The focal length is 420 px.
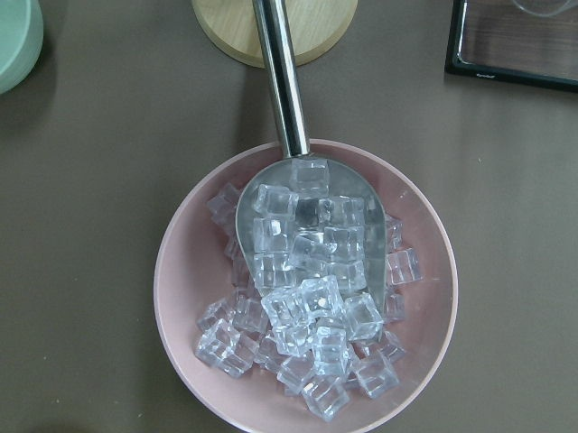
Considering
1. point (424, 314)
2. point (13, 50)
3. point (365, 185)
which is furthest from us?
point (13, 50)

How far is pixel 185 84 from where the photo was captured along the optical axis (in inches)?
14.79

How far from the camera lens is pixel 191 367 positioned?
0.282 m

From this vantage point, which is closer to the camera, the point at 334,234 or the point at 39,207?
the point at 334,234

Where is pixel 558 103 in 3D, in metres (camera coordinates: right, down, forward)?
(0.244, -0.102, 0.378)

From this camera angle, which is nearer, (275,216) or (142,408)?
(275,216)

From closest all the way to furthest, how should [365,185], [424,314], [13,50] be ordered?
[365,185] < [424,314] < [13,50]

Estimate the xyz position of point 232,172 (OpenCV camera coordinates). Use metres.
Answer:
(-0.040, -0.029, 0.288)

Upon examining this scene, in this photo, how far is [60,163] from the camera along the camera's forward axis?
0.372 meters

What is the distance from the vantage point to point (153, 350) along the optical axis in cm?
36.8

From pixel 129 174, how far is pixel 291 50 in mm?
201

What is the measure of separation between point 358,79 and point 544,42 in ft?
0.557

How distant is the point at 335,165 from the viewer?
0.904 ft

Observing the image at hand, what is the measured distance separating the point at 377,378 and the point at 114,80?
13.08 inches

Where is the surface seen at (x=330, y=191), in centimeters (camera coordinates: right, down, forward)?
(2.7, -1.6, 28.1)

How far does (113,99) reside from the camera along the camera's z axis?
375 mm

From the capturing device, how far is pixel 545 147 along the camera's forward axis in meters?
0.376

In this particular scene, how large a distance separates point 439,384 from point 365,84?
27.6cm

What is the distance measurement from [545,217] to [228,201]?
0.929 feet

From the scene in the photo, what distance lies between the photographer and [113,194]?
37.2 centimetres

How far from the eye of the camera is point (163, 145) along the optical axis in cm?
37.4

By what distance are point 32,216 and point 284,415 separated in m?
0.276
